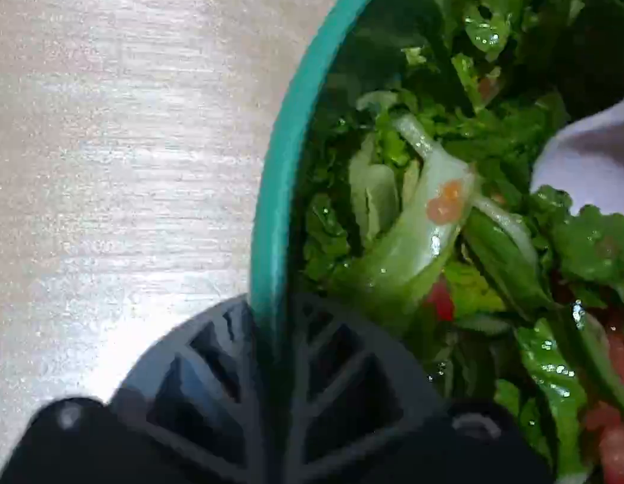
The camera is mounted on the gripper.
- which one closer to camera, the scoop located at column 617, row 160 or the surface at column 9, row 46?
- The scoop located at column 617, row 160
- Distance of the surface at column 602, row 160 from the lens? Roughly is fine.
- 0.13 m
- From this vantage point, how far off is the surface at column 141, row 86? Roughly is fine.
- 0.19 m
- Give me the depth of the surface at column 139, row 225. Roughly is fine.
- 0.18 m
